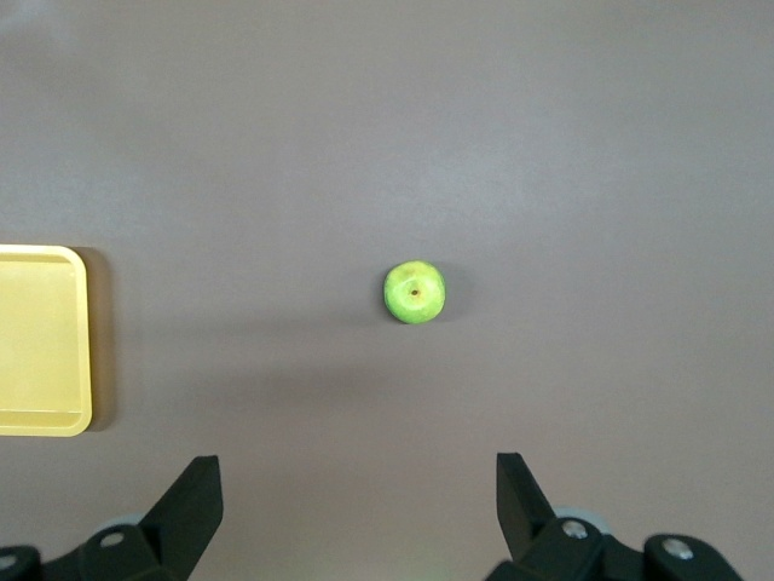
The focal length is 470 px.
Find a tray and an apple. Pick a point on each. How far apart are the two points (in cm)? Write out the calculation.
Tray: pixel (44, 308), depth ≈ 64.9 cm
Apple: pixel (415, 287), depth ≈ 57.9 cm
Gap across the image ≈ 51.7 cm
Depth gap = 64.9 - 57.9 = 7.0 cm
Straight-line distance = √(gap across the image² + depth gap²) = √(51.7² + 7.0²) = 52.2 cm
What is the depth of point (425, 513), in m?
0.679
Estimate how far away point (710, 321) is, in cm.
64.1
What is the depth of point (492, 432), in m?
0.664
